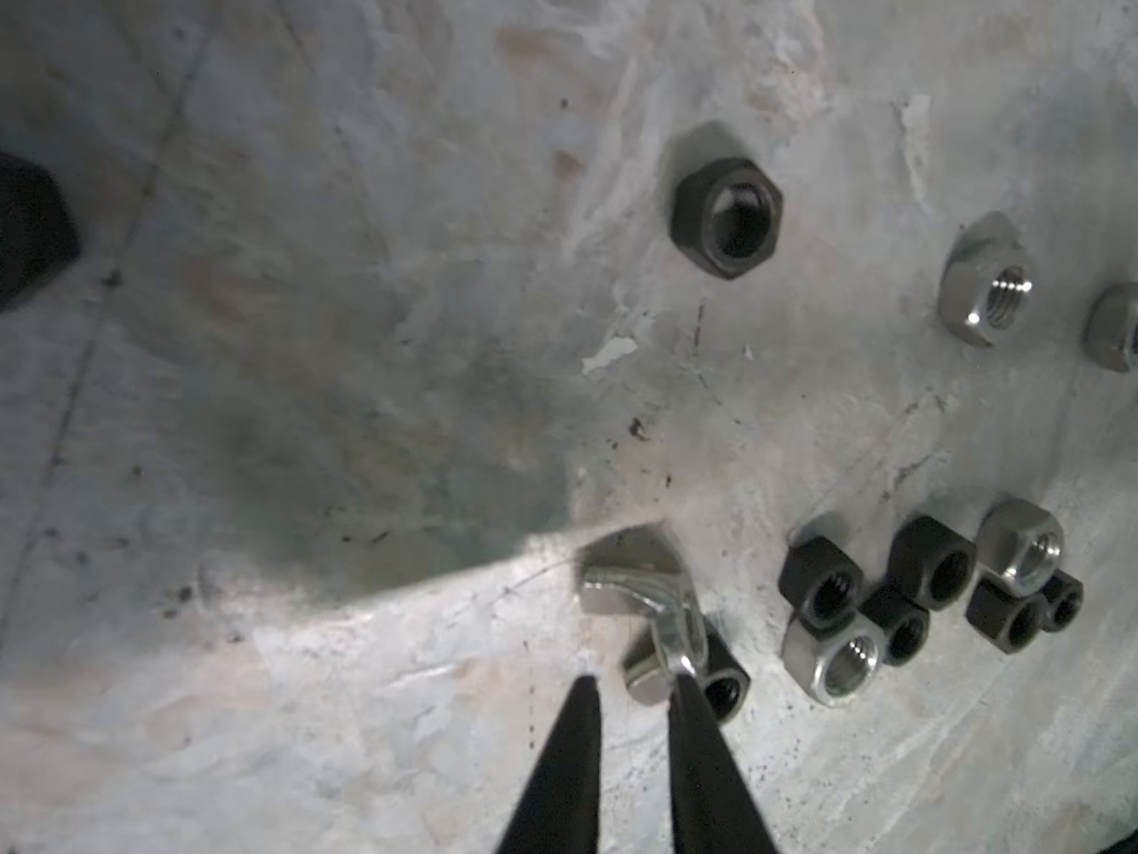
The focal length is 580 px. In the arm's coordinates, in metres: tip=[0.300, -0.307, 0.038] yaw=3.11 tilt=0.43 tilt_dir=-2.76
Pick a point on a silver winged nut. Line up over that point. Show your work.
Silver winged nut: pixel (638, 602)
Spot straight below the gripper: (579, 604)
Error right in the picture ≈ 0.011 m
Error up in the picture ≈ 0.000 m
Picture right, in the arm's axes = (cos(yaw), sin(yaw)) = (cos(3.11), sin(3.11)) = (-1.000, 0.032)
Picture up, in the arm's axes = (-sin(yaw), cos(yaw)) = (-0.032, -1.000)
Move = error right * picture right + error up * picture up = 0.011 * (-1.000, 0.032) + 0.000 * (-0.032, -1.000) = (-0.011, 0.000) m
New position = tip + move = (0.300, -0.307) + (-0.011, 0.000) = (0.289, -0.307) m
Distance to move = sqrt((-0.011)^2 + 0.000^2) = 0.011 m
Lined up to begin with (within 0.02 m)? 0.011 < 0.02, so yes
